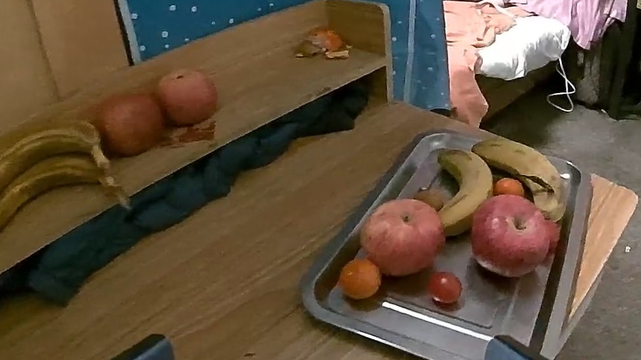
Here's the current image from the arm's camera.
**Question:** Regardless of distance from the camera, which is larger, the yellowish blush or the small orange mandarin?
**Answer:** The yellowish blush

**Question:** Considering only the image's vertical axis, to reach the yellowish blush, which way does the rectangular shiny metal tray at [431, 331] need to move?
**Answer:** Up

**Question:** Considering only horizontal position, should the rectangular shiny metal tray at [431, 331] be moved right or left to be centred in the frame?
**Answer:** Left

